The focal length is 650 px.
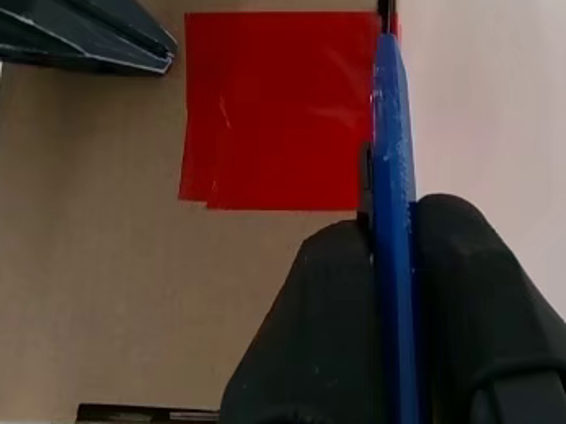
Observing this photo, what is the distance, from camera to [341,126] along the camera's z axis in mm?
134

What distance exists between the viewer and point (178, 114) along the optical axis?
0.14m

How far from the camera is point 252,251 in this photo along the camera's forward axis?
0.13 meters

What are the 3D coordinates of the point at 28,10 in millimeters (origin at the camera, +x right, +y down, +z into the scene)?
(-49, -39, 127)

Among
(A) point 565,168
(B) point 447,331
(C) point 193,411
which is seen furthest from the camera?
(A) point 565,168

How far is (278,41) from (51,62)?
0.155ft

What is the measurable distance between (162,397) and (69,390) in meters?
0.02

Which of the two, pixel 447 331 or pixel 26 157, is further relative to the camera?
pixel 26 157

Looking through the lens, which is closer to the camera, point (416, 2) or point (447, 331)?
point (447, 331)

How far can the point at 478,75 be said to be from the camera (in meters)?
0.20

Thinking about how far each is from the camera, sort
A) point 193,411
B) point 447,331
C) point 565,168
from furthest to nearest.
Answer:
point 565,168 → point 193,411 → point 447,331

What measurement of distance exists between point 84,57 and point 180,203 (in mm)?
35

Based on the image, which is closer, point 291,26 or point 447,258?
point 447,258

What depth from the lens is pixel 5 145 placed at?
14.9 centimetres

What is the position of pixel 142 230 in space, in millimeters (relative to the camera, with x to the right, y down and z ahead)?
(-29, 4, 140)

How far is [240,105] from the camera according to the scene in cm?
13.9

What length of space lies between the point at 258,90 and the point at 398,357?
0.08 m

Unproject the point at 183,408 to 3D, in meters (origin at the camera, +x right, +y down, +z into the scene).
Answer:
(-0.019, 0.039, 0.132)

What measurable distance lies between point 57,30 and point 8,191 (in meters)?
0.04

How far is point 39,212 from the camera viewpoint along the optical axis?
5.72 inches

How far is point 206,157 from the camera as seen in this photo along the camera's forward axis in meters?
0.14

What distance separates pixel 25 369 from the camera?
142mm

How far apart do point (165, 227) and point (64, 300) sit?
26 mm
